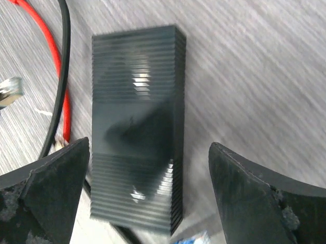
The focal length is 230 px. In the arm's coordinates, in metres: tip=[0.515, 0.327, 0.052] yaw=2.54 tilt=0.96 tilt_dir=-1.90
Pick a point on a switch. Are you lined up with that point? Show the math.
Switch: at (137, 124)
Going straight down, the gripper lands at: (147, 144)
Error right in the picture ≈ -0.007 m
Error up in the picture ≈ 0.013 m
Picture right, in the arm's axes = (cos(yaw), sin(yaw)) = (cos(2.54), sin(2.54)) = (-0.824, 0.566)
Picture up, in the arm's axes = (-sin(yaw), cos(yaw)) = (-0.566, -0.824)
Move = error right × picture right + error up × picture up = -0.007 × (-0.824, 0.566) + 0.013 × (-0.566, -0.824) = (-0.002, -0.015) m
Target = tip + move = (0.515, 0.327) + (-0.002, -0.015) = (0.513, 0.312) m
Length of the move = √((-0.002)² + (-0.015)²) = 0.015 m
Lined up (within 0.02 m)? 0.015 < 0.02, so yes
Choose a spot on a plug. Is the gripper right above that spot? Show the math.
Plug: at (3, 94)
Going straight down, the gripper lands at: (147, 144)
Error right in the picture ≈ -0.072 m
Error up in the picture ≈ 0.031 m
Picture right, in the arm's axes = (cos(yaw), sin(yaw)) = (cos(2.54), sin(2.54)) = (-0.824, 0.566)
Picture up, in the arm's axes = (-sin(yaw), cos(yaw)) = (-0.566, -0.824)
Move = error right × picture right + error up × picture up = -0.072 × (-0.824, 0.566) + 0.031 × (-0.566, -0.824) = (0.042, -0.066) m
Target = tip + move = (0.515, 0.327) + (0.042, -0.066) = (0.557, 0.261) m
Length of the move = √(0.042² + (-0.066)²) = 0.078 m
Lined up (within 0.02 m)? 0.078 ≥ 0.02, so no
